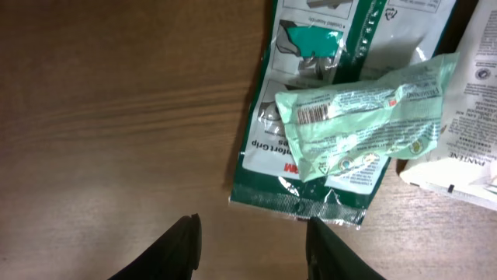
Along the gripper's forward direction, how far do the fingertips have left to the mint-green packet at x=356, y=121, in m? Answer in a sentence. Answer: Measured along the approach axis, the fingertips are short of the mint-green packet at x=356, y=121 by 0.11m.
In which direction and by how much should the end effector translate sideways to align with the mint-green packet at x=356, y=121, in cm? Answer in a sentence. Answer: The side-to-side move that centers the gripper on the mint-green packet at x=356, y=121 is 8cm right.
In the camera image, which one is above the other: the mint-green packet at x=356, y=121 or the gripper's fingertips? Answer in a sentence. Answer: The mint-green packet at x=356, y=121 appears above the gripper's fingertips in the camera image.
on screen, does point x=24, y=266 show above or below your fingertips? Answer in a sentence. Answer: In the picture, point x=24, y=266 is below the fingertips.
